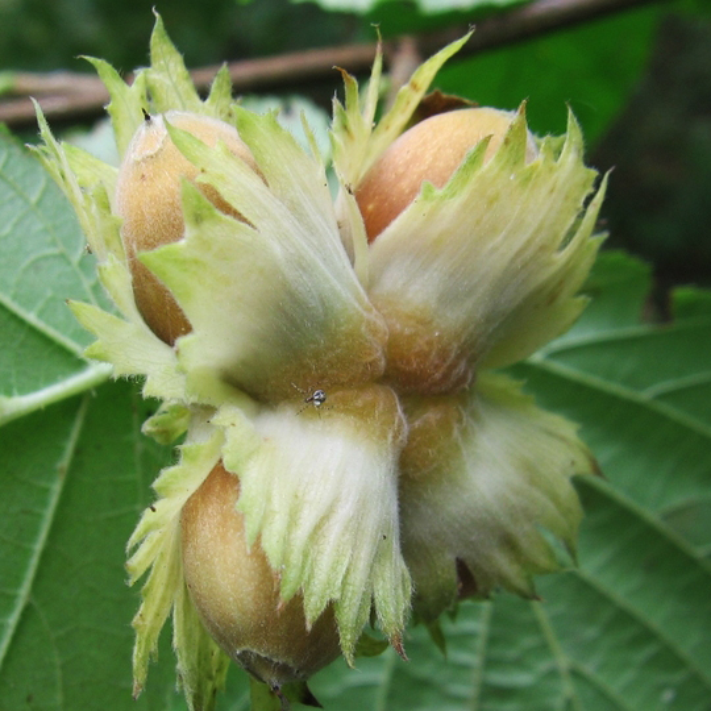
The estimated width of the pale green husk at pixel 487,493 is 2 cm.
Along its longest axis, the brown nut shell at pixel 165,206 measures 2 cm.
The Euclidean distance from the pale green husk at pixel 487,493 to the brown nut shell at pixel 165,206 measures 4 cm.
